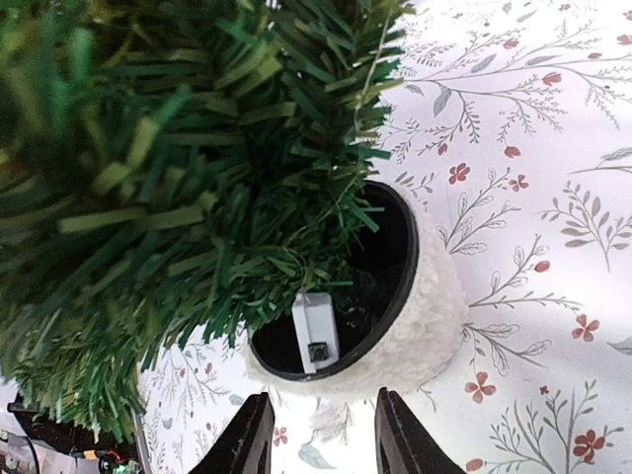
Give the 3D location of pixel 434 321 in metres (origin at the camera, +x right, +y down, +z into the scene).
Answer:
(0.045, 0.033, 0.123)

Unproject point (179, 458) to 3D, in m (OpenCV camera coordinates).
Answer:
(-0.130, 0.210, 0.251)

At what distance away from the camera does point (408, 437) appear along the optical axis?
6.7cm

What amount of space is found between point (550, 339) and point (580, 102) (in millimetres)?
151

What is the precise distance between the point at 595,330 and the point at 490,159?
12.6cm

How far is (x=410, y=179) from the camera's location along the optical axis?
23.9 centimetres

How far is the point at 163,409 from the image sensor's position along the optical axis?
31.6 centimetres

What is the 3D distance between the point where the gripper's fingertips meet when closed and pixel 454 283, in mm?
80

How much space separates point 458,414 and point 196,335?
29.6 centimetres

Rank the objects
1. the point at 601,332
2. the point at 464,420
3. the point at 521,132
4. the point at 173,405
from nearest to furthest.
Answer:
the point at 601,332 < the point at 464,420 < the point at 521,132 < the point at 173,405

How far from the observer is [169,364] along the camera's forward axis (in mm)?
358

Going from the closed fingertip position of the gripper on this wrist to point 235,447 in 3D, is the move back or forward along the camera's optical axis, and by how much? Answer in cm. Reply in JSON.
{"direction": "back", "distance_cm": 2.9}

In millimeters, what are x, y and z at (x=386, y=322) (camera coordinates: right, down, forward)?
(23, 29, 109)

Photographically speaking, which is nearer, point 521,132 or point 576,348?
point 576,348

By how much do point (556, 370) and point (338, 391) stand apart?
0.094 meters

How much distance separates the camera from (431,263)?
0.389 ft

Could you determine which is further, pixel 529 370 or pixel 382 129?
pixel 382 129

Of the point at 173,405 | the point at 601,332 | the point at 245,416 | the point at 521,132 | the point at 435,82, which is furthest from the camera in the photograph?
the point at 173,405

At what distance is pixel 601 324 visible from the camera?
0.104m

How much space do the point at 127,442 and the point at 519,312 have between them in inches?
17.13

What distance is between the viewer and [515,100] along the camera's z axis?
19.9 centimetres

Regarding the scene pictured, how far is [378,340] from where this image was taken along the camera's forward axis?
10.8cm

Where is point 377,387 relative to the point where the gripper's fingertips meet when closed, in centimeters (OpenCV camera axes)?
(2.4, 1.3, 3.9)

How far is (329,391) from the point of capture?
11.8 cm

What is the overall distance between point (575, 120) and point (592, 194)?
0.187 ft

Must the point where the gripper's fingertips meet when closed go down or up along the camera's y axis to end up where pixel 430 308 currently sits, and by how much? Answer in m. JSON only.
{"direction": "up", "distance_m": 0.025}
